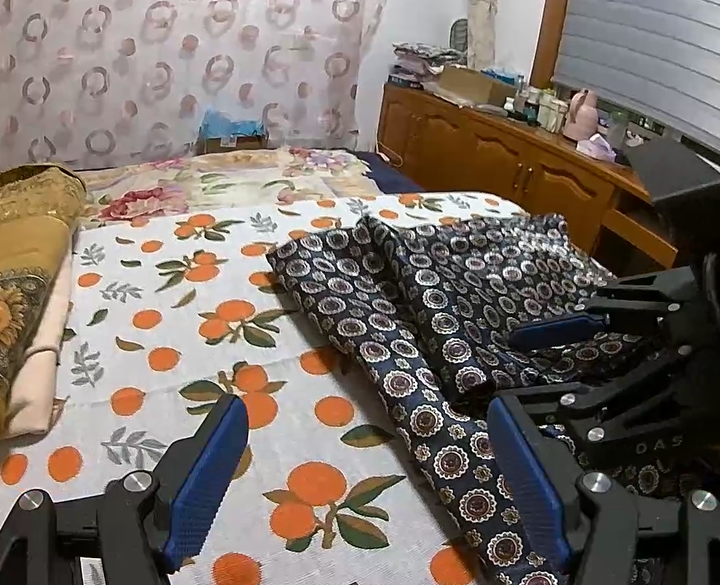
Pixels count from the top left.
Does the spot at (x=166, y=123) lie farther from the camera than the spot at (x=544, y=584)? Yes
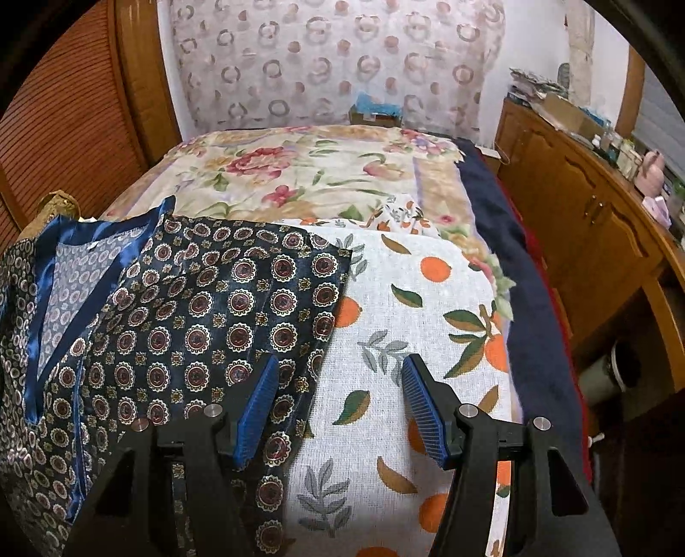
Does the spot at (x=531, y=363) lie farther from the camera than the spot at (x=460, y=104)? No
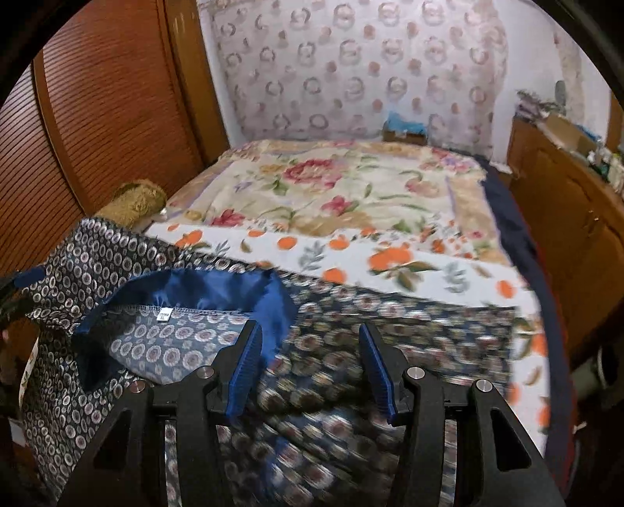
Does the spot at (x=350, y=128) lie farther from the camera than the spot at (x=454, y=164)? Yes
